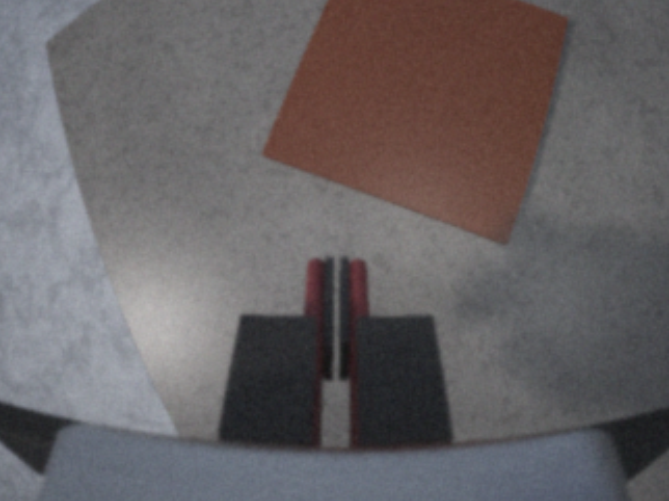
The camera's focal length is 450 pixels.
I need to center on the tile. Shift left or right? -> right
Right or left: which way to slide the gripper toward the spot at (406, 59)? -> right
What's the forward offset of the tile from the fingertips along the tool axis? A rough figure will do. Don't use digits. -> ten centimetres
